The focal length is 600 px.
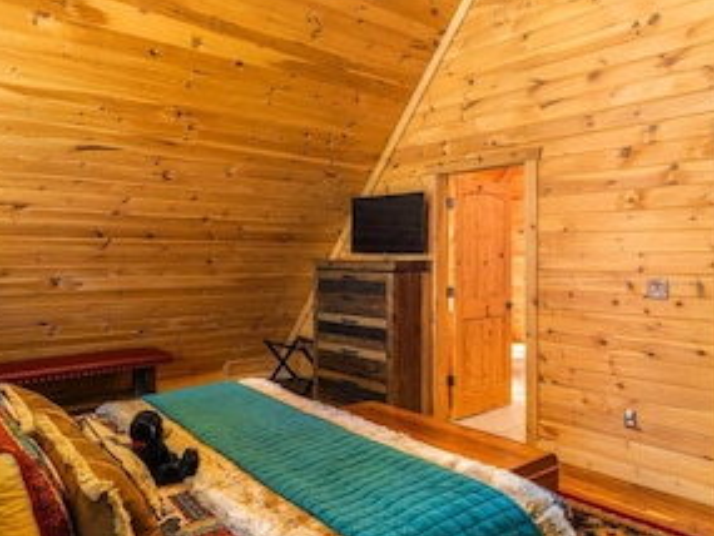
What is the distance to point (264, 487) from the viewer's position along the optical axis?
5.86ft

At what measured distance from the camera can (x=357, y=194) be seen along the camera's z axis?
5.03 m

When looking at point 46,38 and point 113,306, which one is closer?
point 46,38

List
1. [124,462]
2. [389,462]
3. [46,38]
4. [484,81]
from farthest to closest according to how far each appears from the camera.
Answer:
[484,81] → [46,38] → [389,462] → [124,462]

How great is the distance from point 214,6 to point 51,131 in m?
1.13

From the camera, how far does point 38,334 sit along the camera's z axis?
4.32 metres

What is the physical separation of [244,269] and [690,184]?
3.28m

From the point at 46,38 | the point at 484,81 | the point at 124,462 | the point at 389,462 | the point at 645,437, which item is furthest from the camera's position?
the point at 484,81

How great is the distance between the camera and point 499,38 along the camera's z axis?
3932 mm

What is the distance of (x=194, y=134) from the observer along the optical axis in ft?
12.2

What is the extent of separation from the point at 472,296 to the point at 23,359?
3.45m

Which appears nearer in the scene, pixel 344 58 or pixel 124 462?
pixel 124 462

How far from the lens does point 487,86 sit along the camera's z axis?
4.04 metres

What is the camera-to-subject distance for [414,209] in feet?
14.9

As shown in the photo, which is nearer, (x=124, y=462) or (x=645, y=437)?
(x=124, y=462)

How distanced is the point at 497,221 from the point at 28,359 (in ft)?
12.6

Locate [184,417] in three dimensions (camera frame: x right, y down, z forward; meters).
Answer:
(-0.70, 0.60, 2.41)

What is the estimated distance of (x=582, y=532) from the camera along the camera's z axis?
9.47ft

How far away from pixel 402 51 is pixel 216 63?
1340 millimetres

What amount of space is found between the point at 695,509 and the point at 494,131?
8.07 ft

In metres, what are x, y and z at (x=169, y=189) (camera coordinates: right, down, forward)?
(-1.27, -0.54, 3.99)

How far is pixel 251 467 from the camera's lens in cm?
192

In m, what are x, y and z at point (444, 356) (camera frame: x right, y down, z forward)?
(0.66, 0.67, 4.61)
